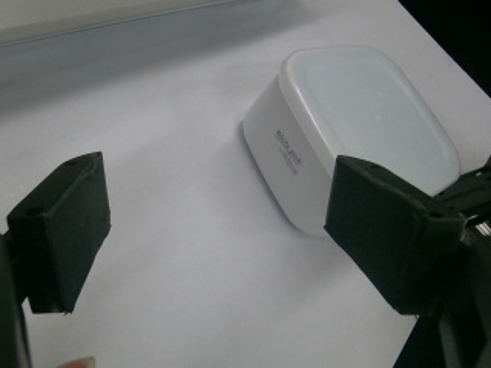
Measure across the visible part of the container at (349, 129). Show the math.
Actual size ~ 13.2 cm
Edge pixels: (261, 174), (419, 95)
Size in the image = sqrt((419 - 261)**2 + (174 - 95)**2) = 177 px
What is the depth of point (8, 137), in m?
0.173
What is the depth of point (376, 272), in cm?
8.8
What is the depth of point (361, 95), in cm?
21.1
